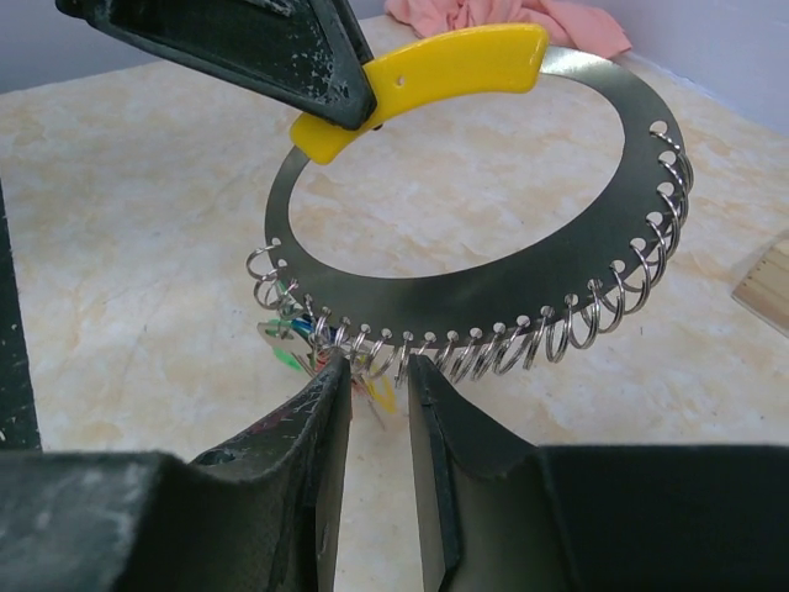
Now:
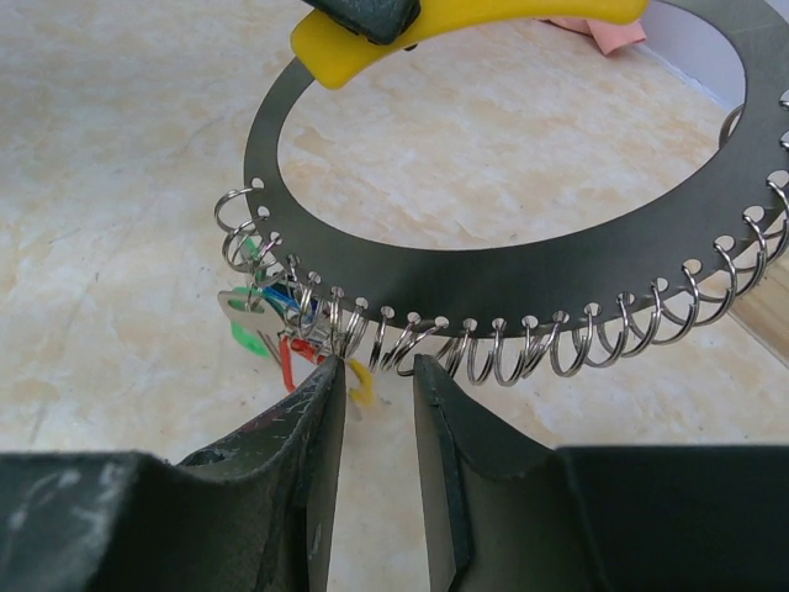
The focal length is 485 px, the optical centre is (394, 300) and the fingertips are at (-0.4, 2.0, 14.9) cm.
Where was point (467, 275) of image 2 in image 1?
[448, 294]
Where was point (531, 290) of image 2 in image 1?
[496, 301]
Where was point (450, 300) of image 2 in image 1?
[436, 317]
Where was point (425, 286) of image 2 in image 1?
[414, 308]
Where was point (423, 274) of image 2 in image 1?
[411, 299]
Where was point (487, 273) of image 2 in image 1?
[462, 287]
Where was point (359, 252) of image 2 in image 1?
[359, 286]
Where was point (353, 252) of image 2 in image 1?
[354, 287]
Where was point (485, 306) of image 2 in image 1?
[462, 319]
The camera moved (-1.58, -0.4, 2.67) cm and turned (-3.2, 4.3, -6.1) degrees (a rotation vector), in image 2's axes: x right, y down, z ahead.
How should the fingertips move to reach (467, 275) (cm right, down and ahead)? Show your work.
In image 1: (448, 294)
Lens distortion: small
With the camera's turn undone = (448, 294) rotated by (3.2, -4.3, 6.1) degrees = (413, 271)
Shift in x = 413 - 467 = -54 px
Pixels from centre = 413 - 394 = 19 px
Depth = (focal length * move right - pixels from centre * move ahead) / shift = (485 * (-1.58) - 19 * 2.67) / (-54) = (-766.3 - 50.73) / (-54) = -817.03 / (-54) = 15.1 cm
Right of the camera = (x - centre x) * depth / focal length = (467 - 394) * 15.1 / 485 = 2.3 cm
Down from the camera = (y - centre y) * depth / focal length = (275 - 300) * 15.1 / 485 = -0.8 cm
Offset = (right, down, depth) - fingertips = (2.3, -0.8, 15.1) - (-0.4, 2.0, 14.9) = (2.7, -2.8, 0.2) cm
Between the fingers? no
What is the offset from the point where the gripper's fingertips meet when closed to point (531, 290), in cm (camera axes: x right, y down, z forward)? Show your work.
In image 1: (496, 301)
Lens distortion: small
With the camera's turn undone = (496, 301) rotated by (3.2, -4.3, 6.1) degrees = (459, 283)
Shift in x = 459 - 531 = -72 px
Pixels from centre = 459 - 394 = 65 px
Depth = (focal length * move right - pixels from centre * move ahead) / shift = (485 * (-1.58) - 65 * 2.67) / (-72) = (-766.3 - 173.55) / (-72) = -939.85 / (-72) = 13.1 cm
Right of the camera = (x - centre x) * depth / focal length = (531 - 394) * 13.1 / 485 = 3.7 cm
Down from the camera = (y - centre y) * depth / focal length = (290 - 300) * 13.1 / 485 = -0.3 cm
Offset = (right, down, depth) - fingertips = (3.7, -0.3, 13.1) - (-0.4, 2.0, 14.9) = (4.1, -2.3, -1.8) cm
Between the fingers? no
